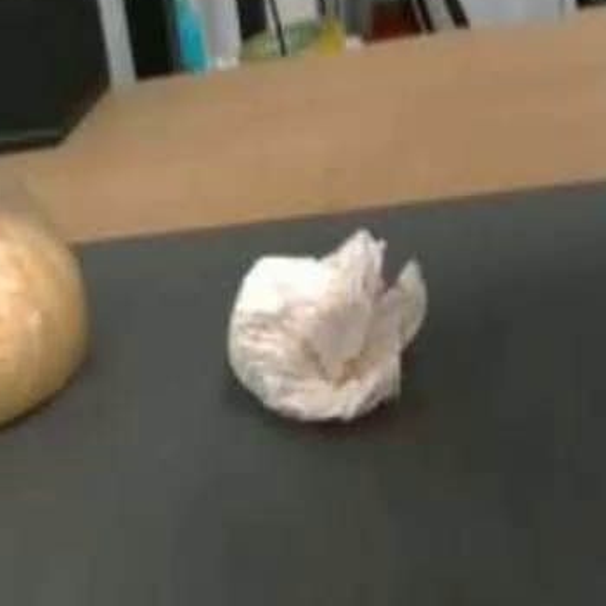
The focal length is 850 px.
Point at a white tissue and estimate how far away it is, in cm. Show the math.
Location: (317, 329)
Edge pixels: (239, 293), (403, 350)
Apparent span = √((403 - 239)² + (350 - 293)²) = 174 px
Real span ≈ 5.6 cm
Distance from the camera = focal length × real span / apparent span = 850 × 5.6 / 174 = 27.4 cm
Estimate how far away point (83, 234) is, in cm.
44.9
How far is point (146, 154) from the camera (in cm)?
53.2
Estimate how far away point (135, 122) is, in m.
0.601
